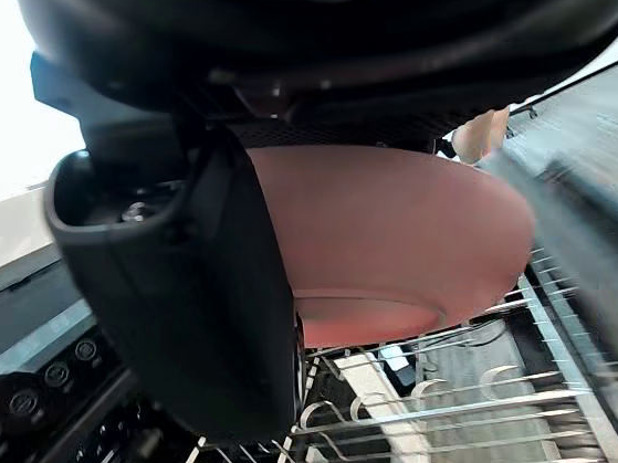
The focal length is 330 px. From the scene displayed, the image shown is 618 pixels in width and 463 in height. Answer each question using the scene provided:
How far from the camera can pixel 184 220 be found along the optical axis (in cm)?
4.5

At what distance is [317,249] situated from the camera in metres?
0.086

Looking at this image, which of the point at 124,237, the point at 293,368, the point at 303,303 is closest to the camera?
the point at 124,237

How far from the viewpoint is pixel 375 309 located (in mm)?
116

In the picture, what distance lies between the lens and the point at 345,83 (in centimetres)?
4.8

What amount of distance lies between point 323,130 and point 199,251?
42 mm

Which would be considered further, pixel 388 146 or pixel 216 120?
pixel 388 146

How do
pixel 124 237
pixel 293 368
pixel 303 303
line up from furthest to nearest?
pixel 303 303, pixel 293 368, pixel 124 237

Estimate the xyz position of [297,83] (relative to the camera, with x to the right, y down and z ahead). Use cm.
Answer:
(-0.2, -2.0, 4.7)

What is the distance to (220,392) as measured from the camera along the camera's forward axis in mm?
61

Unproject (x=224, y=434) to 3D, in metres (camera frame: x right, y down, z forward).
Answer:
(-0.018, 0.043, 0.071)

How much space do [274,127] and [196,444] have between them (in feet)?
1.259

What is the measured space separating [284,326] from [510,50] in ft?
0.205

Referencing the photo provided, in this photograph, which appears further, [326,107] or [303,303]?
[303,303]

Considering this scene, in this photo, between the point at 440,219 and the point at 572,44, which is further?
the point at 440,219

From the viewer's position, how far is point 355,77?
0.047m

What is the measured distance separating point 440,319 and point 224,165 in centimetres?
9.2

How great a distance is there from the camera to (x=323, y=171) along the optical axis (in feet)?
0.267

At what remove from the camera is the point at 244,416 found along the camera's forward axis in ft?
0.221

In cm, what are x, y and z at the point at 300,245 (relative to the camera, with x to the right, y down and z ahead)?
(-0.2, 0.4, 8.5)

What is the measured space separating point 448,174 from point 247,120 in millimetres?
54

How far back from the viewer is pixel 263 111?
5.4 cm

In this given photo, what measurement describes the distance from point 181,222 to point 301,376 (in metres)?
0.065
